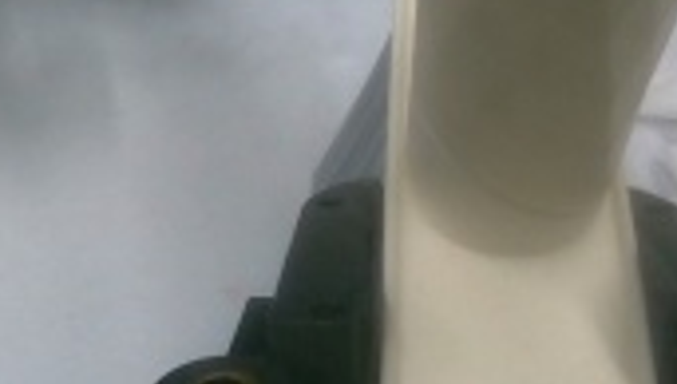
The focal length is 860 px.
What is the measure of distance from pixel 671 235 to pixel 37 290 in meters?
0.141

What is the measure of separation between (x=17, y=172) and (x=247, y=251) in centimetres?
6.0

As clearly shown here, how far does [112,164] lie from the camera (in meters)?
0.208

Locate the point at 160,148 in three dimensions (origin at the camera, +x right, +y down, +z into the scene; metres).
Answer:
(-0.042, -0.010, 0.209)

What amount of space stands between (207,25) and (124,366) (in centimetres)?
9.7

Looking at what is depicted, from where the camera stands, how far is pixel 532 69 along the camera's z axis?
8.1 cm

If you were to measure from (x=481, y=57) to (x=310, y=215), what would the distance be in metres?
0.030

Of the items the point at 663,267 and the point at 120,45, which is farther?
the point at 120,45

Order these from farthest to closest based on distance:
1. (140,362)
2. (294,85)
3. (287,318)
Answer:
(294,85) > (140,362) > (287,318)

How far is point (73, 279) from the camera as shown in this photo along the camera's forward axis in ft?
0.625

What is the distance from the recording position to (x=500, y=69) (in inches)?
3.23

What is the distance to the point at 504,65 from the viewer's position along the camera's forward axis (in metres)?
0.081

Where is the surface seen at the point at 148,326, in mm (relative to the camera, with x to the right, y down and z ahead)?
(-39, 28, 182)

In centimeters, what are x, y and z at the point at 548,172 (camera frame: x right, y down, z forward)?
(2.2, -0.2, 9.0)

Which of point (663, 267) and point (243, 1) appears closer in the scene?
point (663, 267)

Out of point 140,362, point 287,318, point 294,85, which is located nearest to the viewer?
point 287,318

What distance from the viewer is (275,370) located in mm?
76

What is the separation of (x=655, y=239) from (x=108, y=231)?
0.135 metres

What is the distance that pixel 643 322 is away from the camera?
8.6cm

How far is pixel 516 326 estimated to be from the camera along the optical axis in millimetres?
87

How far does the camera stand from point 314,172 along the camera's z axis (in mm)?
201

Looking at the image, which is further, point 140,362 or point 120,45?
point 120,45
